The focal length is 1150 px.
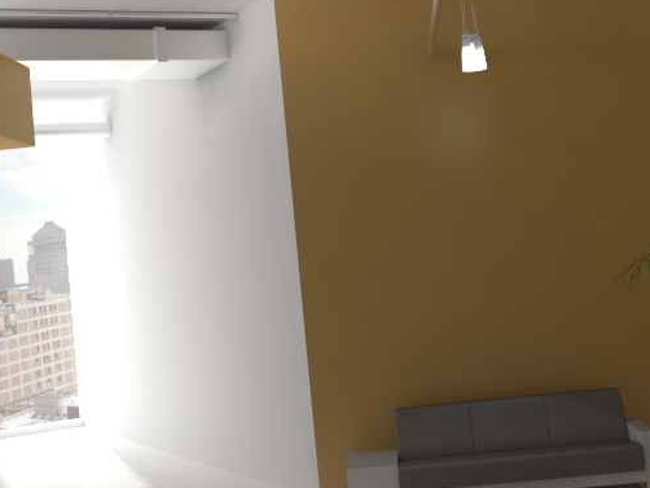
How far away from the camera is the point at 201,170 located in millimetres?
12147

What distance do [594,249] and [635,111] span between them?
1.26 meters

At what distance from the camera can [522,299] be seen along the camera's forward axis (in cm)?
1001

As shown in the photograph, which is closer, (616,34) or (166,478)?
(616,34)

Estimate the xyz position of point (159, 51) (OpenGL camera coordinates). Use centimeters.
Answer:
(-157, 184, -1089)

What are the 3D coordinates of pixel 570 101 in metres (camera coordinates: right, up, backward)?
(2.16, 1.25, -10.00)

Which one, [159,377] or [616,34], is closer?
[616,34]

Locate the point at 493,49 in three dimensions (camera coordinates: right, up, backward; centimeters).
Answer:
(150, 172, -1004)

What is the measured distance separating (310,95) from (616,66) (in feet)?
8.93

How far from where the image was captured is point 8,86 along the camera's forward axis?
9460mm

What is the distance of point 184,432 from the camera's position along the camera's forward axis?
521 inches

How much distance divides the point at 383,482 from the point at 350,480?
0.26m

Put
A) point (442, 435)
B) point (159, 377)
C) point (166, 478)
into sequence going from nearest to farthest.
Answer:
point (442, 435), point (166, 478), point (159, 377)

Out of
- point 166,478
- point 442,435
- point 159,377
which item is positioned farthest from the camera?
point 159,377

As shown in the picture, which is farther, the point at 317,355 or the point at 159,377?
the point at 159,377

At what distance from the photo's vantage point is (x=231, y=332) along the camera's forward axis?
1171cm

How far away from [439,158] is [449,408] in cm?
216

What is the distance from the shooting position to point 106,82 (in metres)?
14.1

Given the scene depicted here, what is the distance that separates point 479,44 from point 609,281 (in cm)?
299

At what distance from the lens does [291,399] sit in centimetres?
1049

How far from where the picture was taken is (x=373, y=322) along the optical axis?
33.1ft

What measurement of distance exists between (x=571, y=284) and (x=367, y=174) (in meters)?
2.02

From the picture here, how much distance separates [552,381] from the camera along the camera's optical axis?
32.7 ft
